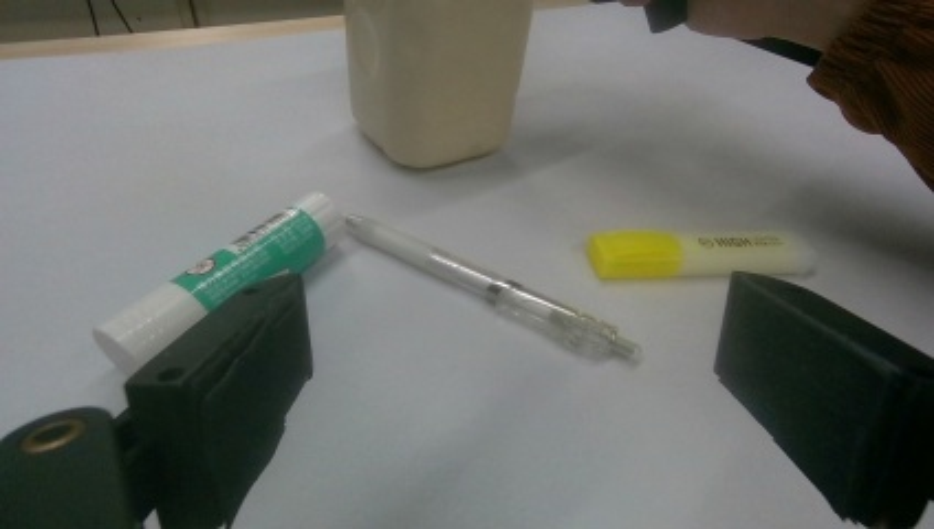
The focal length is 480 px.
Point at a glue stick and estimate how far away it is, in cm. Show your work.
Position in the image: (287, 243)
Edge pixels: (109, 354), (337, 212)
Span in the image = sqrt((337 - 109)**2 + (354 - 212)**2) = 269 px
Physical span ~ 9.5 cm
Distance = focal length * physical span / span in the image = 480 * 9.5 / 269 = 17.0 cm
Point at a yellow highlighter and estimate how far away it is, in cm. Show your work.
Position in the image: (631, 254)
Edge pixels: (700, 234), (700, 274)
Span in the image = 274 - 234 = 40 px
Physical span ~ 2.0 cm
Distance = focal length * physical span / span in the image = 480 * 2.0 / 40 = 24.0 cm
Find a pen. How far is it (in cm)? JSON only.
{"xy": [589, 336], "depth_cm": 19.4}
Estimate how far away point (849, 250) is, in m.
0.27
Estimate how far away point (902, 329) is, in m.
0.23
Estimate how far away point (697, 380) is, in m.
0.19
